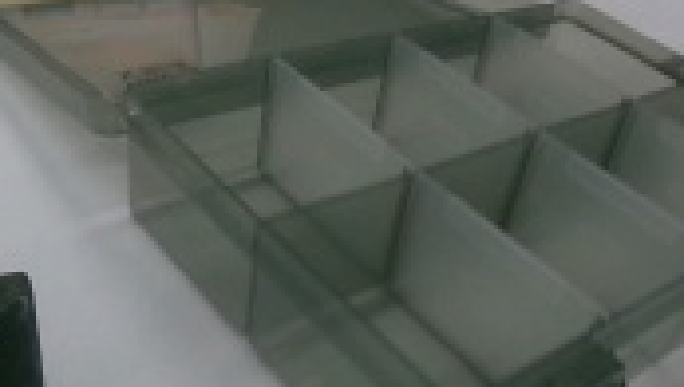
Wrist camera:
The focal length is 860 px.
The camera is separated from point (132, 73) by 31.0 centimetres.
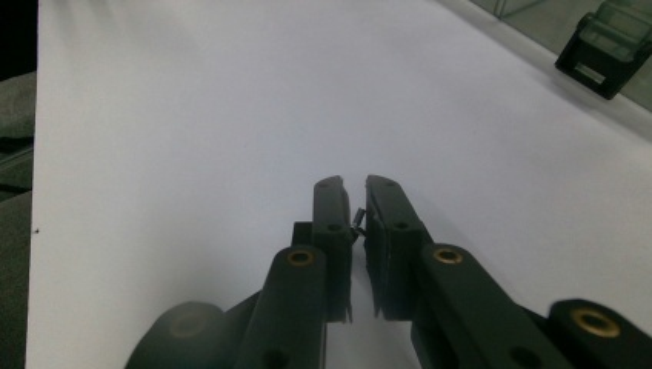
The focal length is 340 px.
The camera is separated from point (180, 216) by 13.4 centimetres.
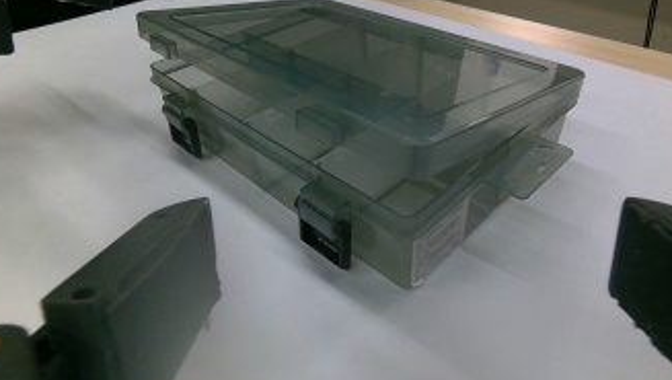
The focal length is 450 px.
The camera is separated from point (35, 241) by 21.9 centimetres.
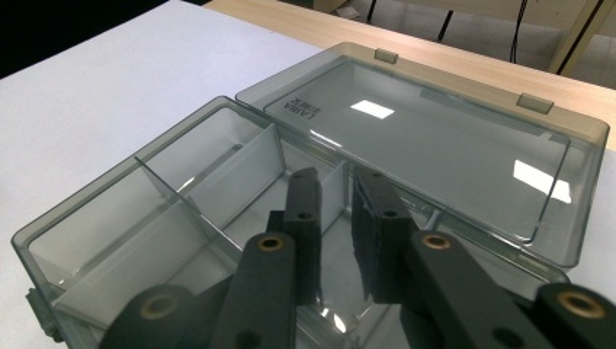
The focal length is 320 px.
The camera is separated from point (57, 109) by 28.2 centimetres.
